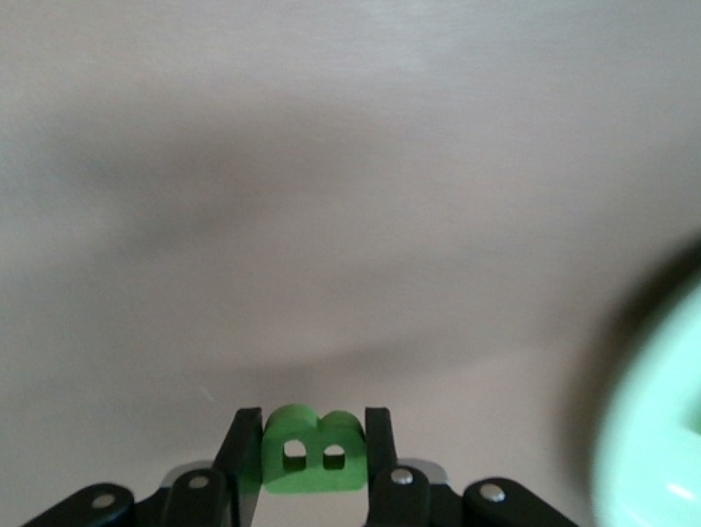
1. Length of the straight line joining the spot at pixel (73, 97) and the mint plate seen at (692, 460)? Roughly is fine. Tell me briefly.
I'd say 289 mm.
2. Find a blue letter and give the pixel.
I can't tell, because I don't see any blue letter.
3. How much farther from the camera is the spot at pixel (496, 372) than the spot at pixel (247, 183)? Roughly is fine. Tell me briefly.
I'd say 33 mm.
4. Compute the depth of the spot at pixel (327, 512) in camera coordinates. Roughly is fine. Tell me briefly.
About 229 mm.
